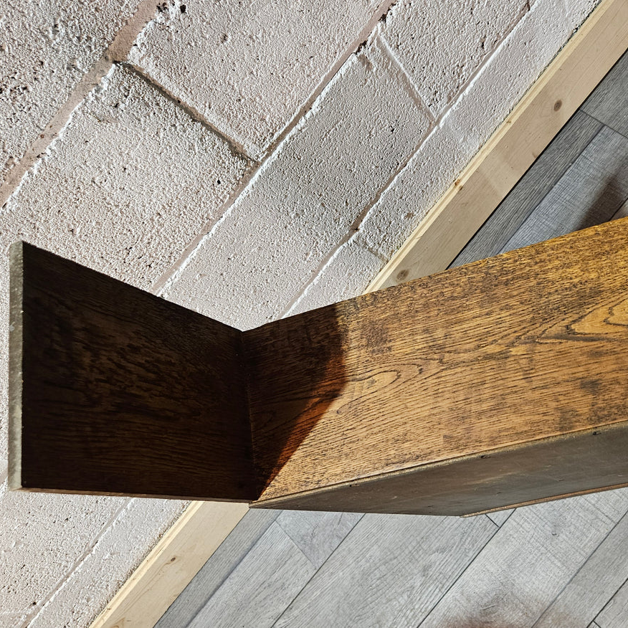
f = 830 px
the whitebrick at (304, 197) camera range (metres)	1.055
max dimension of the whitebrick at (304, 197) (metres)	0.389
